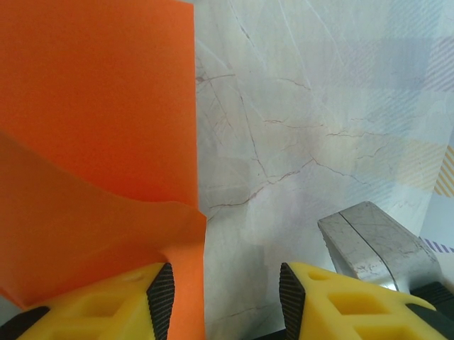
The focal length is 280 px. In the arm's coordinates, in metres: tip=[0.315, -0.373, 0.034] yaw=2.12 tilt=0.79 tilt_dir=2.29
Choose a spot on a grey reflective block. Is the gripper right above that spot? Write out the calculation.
Grey reflective block: at (369, 241)
Going straight down, the gripper lands at: (199, 258)
Offset right in the picture ≈ 0.036 m
Offset up in the picture ≈ 0.011 m
Picture right, in the arm's axes = (cos(yaw), sin(yaw)) = (cos(2.12), sin(2.12)) = (-0.522, 0.853)
Picture up, in the arm's axes = (-sin(yaw), cos(yaw)) = (-0.853, -0.522)
Move = offset right * picture right + offset up * picture up = 0.036 * (-0.522, 0.853) + 0.011 * (-0.853, -0.522) = (-0.028, 0.025) m
New position = tip + move = (0.315, -0.373) + (-0.028, 0.025) = (0.287, -0.348) m
Distance to move = sqrt((-0.028)^2 + 0.025^2) = 0.038 m
Lined up (within 0.02 m)? 0.038 >= 0.02, so no
